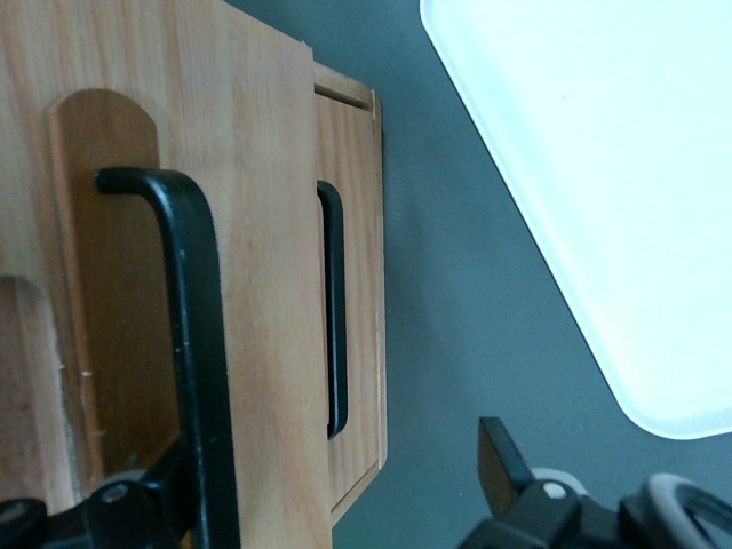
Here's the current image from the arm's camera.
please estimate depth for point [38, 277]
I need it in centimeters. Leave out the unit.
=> 12.0
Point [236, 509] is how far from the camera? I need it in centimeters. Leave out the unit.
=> 12.5
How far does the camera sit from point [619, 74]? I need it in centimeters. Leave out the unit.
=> 29.0
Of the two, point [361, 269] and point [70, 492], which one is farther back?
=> point [361, 269]
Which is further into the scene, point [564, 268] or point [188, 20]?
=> point [564, 268]
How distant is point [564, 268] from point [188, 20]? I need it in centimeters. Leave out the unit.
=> 27.9
